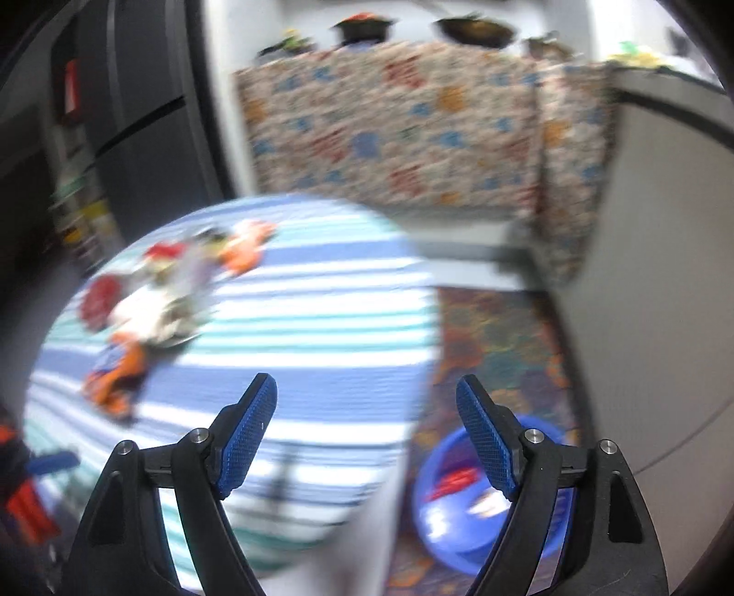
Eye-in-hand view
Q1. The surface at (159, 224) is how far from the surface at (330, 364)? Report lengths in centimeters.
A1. 131.2 cm

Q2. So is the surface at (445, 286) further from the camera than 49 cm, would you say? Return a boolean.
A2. true

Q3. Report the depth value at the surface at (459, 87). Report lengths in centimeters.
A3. 60.6 cm

